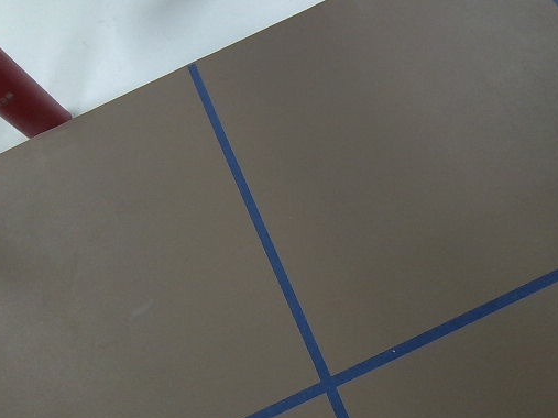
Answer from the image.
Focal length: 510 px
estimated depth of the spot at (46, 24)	0.764 m
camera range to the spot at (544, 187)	0.475 m
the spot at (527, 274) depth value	0.450 m
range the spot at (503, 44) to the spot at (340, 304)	0.329 m
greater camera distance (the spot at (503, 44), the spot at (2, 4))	the spot at (2, 4)
